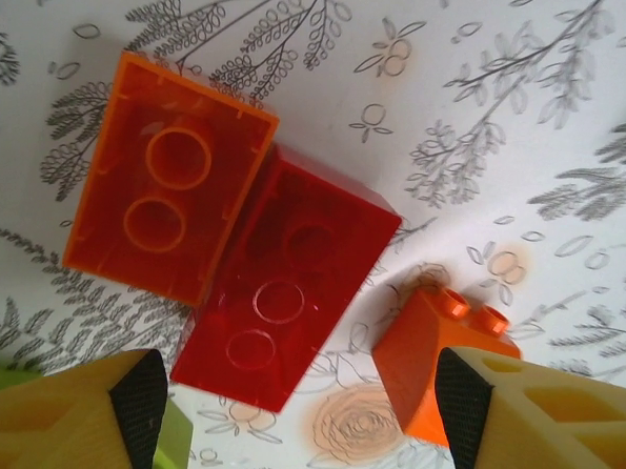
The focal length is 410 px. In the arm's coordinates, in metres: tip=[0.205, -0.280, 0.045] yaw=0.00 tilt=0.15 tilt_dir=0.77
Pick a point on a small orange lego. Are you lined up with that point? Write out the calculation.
Small orange lego: pixel (426, 359)
Where the gripper would land: (295, 339)
Offset right in the picture ≈ 0.035 m
Offset up in the picture ≈ -0.009 m
Picture right, in the arm's axes = (cos(yaw), sin(yaw)) = (cos(0.00), sin(0.00)) = (1.000, 0.000)
Picture up, in the arm's axes = (-sin(yaw), cos(yaw)) = (0.000, 1.000)
Move = offset right × picture right + offset up × picture up = 0.035 × (1.000, 0.000) + (-0.009) × (0.000, 1.000) = (0.035, -0.009) m
Goal = tip + move = (0.205, -0.280) + (0.035, -0.009) = (0.240, -0.289) m
Length of the move = √(0.035² + (-0.009)²) = 0.036 m
Lined up (within 0.02 m)? 0.036 ≥ 0.02, so no
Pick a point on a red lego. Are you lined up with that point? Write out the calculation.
Red lego: pixel (283, 284)
Where the gripper would land: (295, 339)
Offset right in the picture ≈ -0.002 m
Offset up in the picture ≈ 0.016 m
Picture right, in the arm's axes = (cos(yaw), sin(yaw)) = (cos(0.00), sin(0.00)) = (1.000, 0.000)
Picture up, in the arm's axes = (-sin(yaw), cos(yaw)) = (0.000, 1.000)
Move = offset right × picture right + offset up × picture up = -0.002 × (1.000, 0.000) + 0.016 × (0.000, 1.000) = (-0.002, 0.016) m
Goal = tip + move = (0.205, -0.280) + (-0.002, 0.016) = (0.203, -0.264) m
Length of the move = √((-0.002)² + 0.016²) = 0.016 m
Lined up (within 0.02 m)? 0.016 < 0.02, so yes
